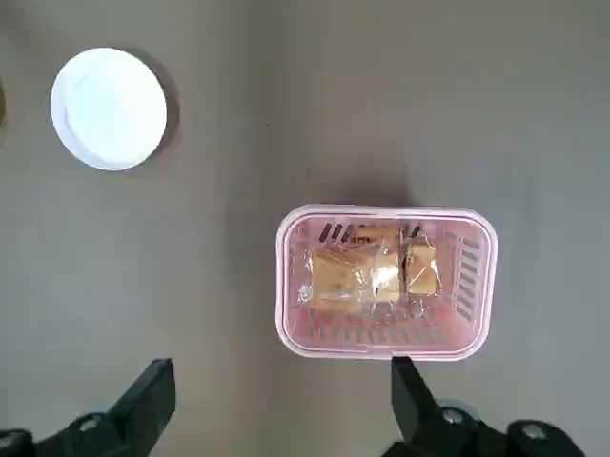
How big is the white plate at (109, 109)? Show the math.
Actual span ≈ 18.6 cm
Edges: (65, 65), (151, 152)
Apparent span = √((151 − 65)² + (152 − 65)²) = 122 px
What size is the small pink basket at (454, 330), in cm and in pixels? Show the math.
Actual span ≈ 26.3 cm
Edges: (276, 279), (492, 286)
Apparent span = √((492 − 276)² + (286 − 279)²) = 216 px
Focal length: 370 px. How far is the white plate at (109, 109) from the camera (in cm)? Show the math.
Depth = focal length × actual span ÷ apparent span = 370 × 18.6 ÷ 122 = 56.4 cm
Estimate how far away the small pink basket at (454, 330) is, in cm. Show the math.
Depth = focal length × actual span ÷ apparent span = 370 × 26.3 ÷ 216 = 45.1 cm
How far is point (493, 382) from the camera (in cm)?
64.5
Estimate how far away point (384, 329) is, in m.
0.542
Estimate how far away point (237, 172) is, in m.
0.601
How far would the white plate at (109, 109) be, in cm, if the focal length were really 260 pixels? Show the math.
Depth = focal length × actual span ÷ apparent span = 260 × 18.6 ÷ 122 = 39.6 cm
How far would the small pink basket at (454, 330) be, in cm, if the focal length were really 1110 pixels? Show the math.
Depth = focal length × actual span ÷ apparent span = 1110 × 26.3 ÷ 216 = 135.2 cm
